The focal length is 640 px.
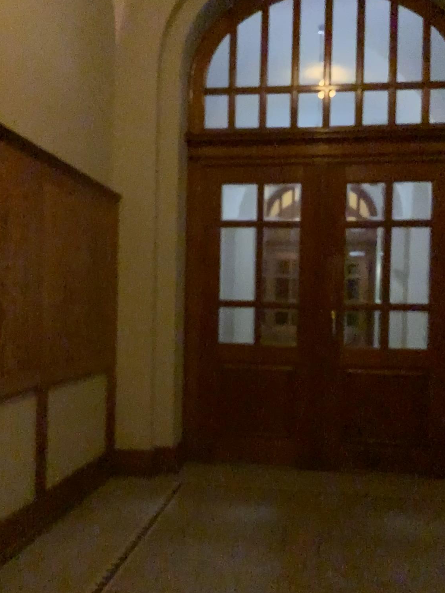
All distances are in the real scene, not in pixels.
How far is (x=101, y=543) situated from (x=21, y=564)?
1.54 ft

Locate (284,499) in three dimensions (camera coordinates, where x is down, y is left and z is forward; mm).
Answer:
(1423, -436, 4413)

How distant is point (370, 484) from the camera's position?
15.8 ft

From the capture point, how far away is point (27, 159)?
3.55m

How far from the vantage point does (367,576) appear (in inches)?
125

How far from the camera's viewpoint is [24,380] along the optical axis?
138 inches

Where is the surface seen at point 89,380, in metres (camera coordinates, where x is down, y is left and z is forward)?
(0.62, 0.98, 4.65)

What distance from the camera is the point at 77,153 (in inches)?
174

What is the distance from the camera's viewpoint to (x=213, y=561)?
3305 millimetres

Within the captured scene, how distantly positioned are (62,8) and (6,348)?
2.21m

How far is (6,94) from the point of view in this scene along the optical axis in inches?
132

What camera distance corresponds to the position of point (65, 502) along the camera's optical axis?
412 centimetres

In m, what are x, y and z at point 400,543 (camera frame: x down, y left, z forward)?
(1.43, -1.02, 3.62)

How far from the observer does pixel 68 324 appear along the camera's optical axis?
4.17 meters

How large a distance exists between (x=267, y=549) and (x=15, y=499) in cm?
142
